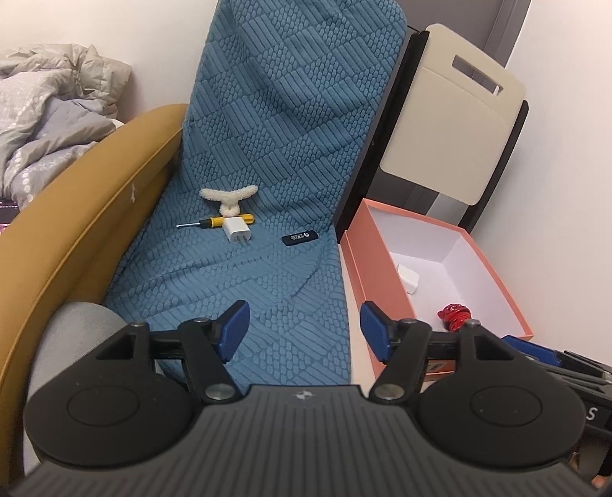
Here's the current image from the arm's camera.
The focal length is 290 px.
The surface at (x=539, y=314) appears at a camera distance of 50.4 cm.
Seen from the camera, the surface at (x=167, y=174) lies at a depth of 50.9 cm.
The depth at the surface at (x=465, y=92) is 46.7 cm.
Between the surface at (x=533, y=155) and the surface at (x=346, y=381), the greater distance from the camera belongs to the surface at (x=533, y=155).
